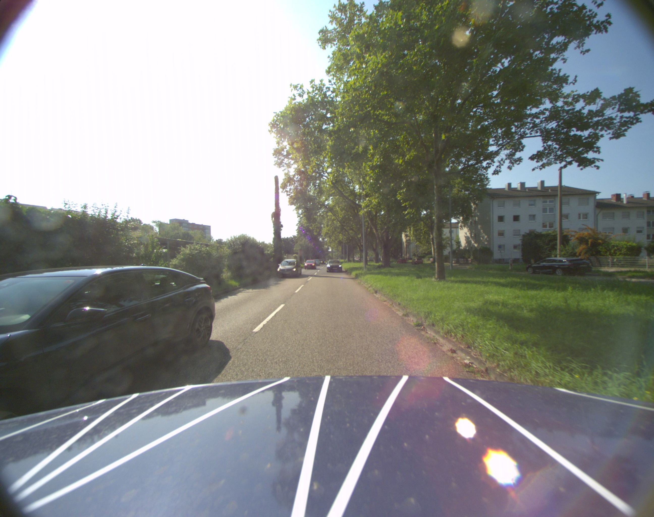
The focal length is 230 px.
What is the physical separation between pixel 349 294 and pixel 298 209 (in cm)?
2674

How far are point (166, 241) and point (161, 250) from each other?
907cm

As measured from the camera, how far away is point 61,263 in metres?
5.20

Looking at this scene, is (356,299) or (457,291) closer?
(457,291)

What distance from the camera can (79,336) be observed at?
2.01 m

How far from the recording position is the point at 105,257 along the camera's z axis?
6.33m

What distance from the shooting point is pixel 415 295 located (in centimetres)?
694

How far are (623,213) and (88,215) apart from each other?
232ft

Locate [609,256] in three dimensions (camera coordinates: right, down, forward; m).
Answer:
(27.53, -0.48, 22.47)

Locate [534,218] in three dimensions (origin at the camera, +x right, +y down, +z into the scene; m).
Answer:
(38.83, -8.01, 43.26)

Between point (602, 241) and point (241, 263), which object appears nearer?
point (241, 263)

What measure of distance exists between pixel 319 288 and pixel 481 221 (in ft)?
155

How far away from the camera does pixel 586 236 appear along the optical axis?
79.3 feet

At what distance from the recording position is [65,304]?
7.93 feet

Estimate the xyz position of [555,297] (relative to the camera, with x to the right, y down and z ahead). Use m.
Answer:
(5.65, 0.91, 5.72)

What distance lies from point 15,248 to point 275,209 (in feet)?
74.4

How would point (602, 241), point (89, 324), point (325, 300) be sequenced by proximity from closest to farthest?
point (89, 324)
point (325, 300)
point (602, 241)

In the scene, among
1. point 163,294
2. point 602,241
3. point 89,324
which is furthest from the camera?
point 602,241

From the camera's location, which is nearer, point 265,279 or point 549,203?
point 265,279

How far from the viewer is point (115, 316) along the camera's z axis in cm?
286

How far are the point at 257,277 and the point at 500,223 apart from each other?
4660cm

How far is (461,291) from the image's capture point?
715cm

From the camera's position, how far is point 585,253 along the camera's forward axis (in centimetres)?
2401
